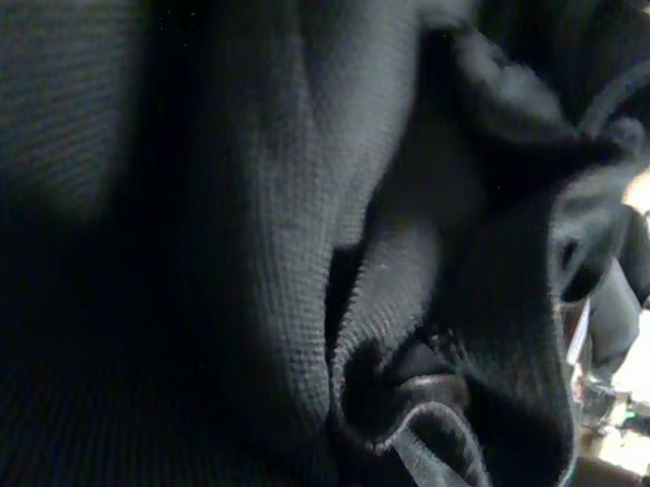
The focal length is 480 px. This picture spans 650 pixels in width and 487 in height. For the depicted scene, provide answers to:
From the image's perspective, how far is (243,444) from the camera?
81mm

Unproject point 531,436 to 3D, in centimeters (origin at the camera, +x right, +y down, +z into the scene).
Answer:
(4.5, 4.2, 10.5)

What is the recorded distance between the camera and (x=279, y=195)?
8.1cm

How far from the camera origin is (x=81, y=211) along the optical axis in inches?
3.15

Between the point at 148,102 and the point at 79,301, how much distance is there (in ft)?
0.119

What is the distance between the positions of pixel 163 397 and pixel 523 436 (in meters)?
0.077

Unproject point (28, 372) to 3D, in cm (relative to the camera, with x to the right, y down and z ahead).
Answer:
(-4.4, 1.9, 7.0)

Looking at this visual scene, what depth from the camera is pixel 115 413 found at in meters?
0.073

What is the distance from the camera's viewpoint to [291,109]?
82mm

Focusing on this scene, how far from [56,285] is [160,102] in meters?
0.036

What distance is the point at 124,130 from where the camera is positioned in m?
0.083

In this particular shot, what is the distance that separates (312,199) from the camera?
8.3cm

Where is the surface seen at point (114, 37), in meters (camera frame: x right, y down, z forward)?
(-0.034, -0.033, 0.077)

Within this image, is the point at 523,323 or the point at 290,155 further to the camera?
the point at 523,323

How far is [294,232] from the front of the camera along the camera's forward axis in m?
0.081

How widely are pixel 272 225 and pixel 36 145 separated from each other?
3.9cm

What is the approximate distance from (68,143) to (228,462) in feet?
0.190

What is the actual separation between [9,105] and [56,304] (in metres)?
0.031

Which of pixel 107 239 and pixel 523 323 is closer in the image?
pixel 107 239

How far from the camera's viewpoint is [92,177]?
0.080 meters
